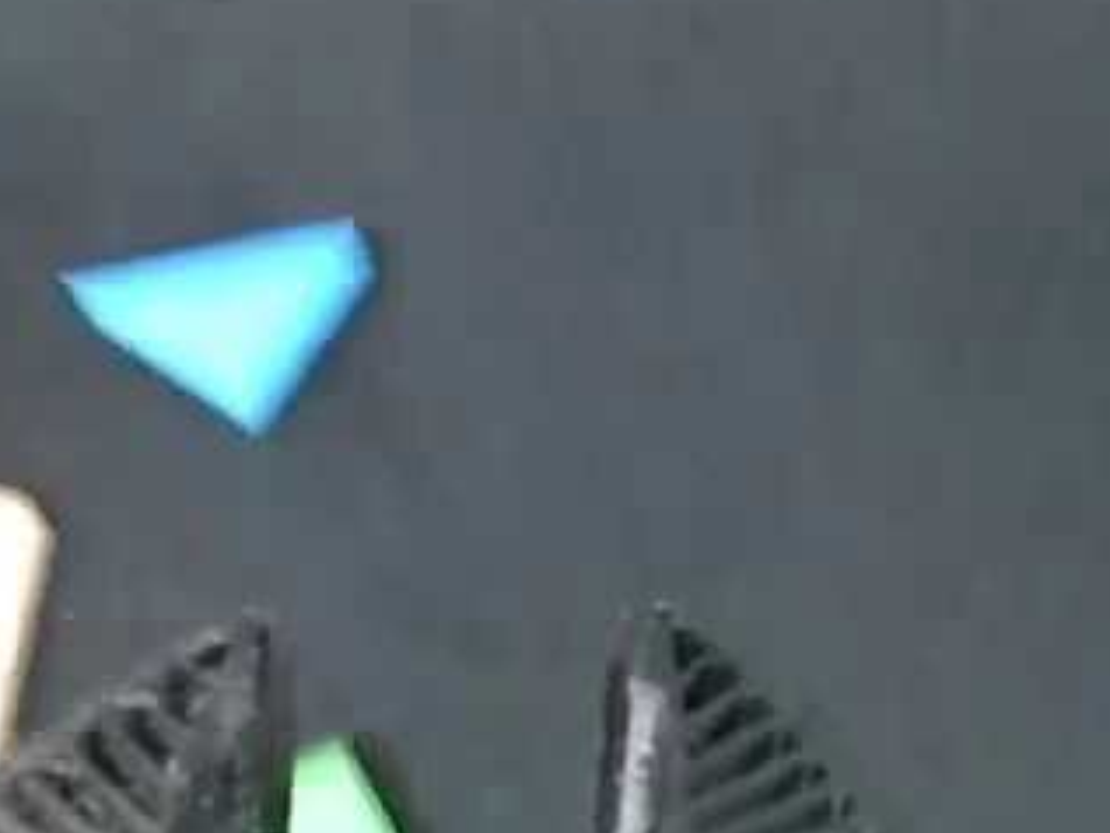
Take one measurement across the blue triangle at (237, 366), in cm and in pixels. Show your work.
Actual size ~ 3.2 cm
Opposite edges: (213, 244), (252, 436)
Apparent size = sqrt((252 - 213)**2 + (436 - 244)**2) = 196 px
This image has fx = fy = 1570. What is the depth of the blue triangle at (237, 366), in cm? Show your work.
Depth = focal length * actual size / apparent size = 1570 * 3.2 / 196 = 25.6 cm
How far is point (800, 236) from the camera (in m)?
0.258
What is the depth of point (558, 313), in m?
0.259
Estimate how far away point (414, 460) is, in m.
0.261
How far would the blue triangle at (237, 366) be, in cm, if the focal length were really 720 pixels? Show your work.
Depth = focal length * actual size / apparent size = 720 * 3.2 / 196 = 11.8 cm
